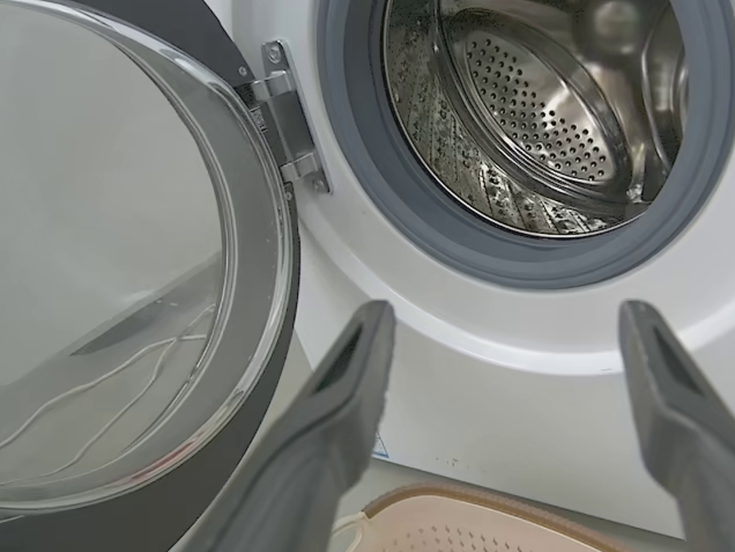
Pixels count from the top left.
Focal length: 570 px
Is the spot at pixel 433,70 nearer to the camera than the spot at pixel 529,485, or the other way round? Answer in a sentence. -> Checking the spot at pixel 529,485 against the spot at pixel 433,70, the one with less depth is the spot at pixel 529,485.
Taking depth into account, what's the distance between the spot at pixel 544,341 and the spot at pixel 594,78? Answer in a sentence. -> Going straight from the spot at pixel 544,341 to the spot at pixel 594,78 covers 42.0 centimetres.
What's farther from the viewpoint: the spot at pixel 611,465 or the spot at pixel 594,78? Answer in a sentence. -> Ranking the spot at pixel 611,465 and the spot at pixel 594,78 by depth, the farther comes out as the spot at pixel 594,78.
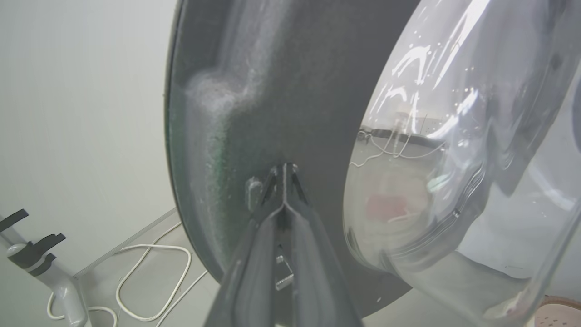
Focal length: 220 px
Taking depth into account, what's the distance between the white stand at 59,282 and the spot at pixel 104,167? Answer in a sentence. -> Going straight from the white stand at 59,282 to the spot at pixel 104,167 covers 38.4 centimetres.
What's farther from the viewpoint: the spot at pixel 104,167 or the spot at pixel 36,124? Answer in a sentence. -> Ranking the spot at pixel 104,167 and the spot at pixel 36,124 by depth, the farther comes out as the spot at pixel 104,167.
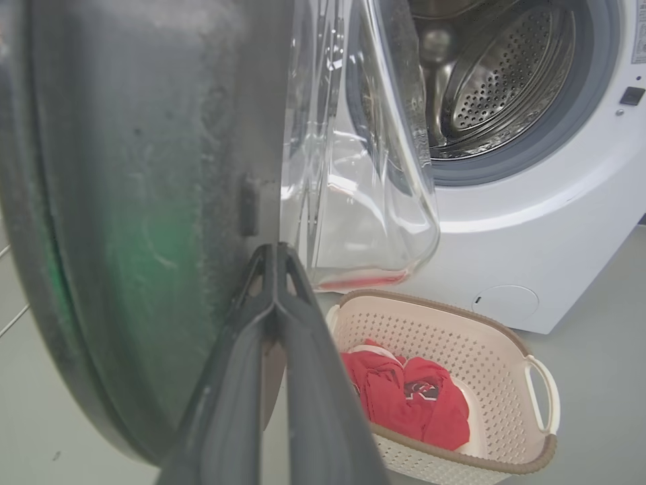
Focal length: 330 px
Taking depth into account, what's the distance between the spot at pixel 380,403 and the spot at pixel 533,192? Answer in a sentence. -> Going straight from the spot at pixel 380,403 to the spot at pixel 533,192 covers 40.6 centimetres.
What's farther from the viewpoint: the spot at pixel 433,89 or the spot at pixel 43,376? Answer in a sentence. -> Ranking the spot at pixel 433,89 and the spot at pixel 43,376 by depth, the farther comes out as the spot at pixel 433,89.
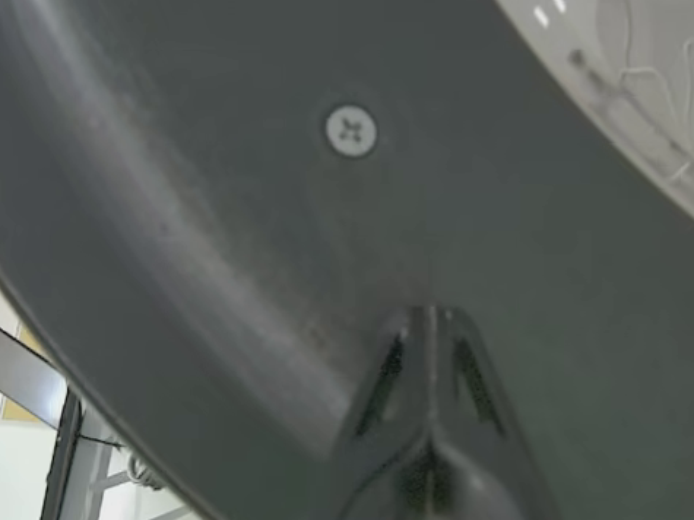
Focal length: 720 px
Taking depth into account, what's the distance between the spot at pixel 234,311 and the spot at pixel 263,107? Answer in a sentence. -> Going straight from the spot at pixel 234,311 to the spot at pixel 263,107 covers 3.4 centimetres.
